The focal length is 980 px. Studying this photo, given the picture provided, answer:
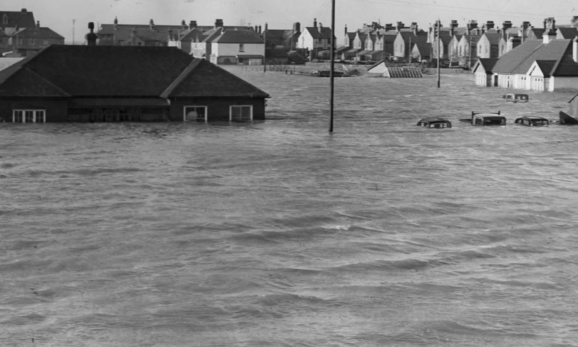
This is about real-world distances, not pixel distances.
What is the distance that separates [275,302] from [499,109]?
61.3m

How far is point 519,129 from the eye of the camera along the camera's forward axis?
63737 mm

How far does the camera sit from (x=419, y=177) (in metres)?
41.1

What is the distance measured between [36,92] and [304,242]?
35.9 m

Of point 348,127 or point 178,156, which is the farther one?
point 348,127

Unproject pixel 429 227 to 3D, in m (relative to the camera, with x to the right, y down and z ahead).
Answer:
(4.32, 1.68, 30.23)

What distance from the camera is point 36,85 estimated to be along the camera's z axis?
5974cm

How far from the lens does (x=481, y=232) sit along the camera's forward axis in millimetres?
29674

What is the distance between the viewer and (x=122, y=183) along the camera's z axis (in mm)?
37908

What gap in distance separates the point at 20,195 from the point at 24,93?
84.1 feet

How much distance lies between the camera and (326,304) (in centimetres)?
2138

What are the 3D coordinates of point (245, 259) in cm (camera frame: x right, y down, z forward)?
(-114, 227, 2595)

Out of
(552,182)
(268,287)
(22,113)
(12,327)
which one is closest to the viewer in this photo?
(12,327)

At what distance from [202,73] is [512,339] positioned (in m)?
45.7

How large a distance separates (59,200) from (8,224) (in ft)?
14.6

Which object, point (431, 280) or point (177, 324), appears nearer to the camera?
point (177, 324)

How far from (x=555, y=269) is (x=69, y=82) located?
4312 cm

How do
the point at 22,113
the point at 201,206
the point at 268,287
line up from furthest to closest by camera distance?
the point at 22,113 → the point at 201,206 → the point at 268,287

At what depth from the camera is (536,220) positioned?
104ft

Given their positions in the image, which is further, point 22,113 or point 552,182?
point 22,113

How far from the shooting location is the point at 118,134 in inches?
2178

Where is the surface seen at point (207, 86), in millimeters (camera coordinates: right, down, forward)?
(-5177, -5566, 62287)

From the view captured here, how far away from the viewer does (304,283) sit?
2321cm
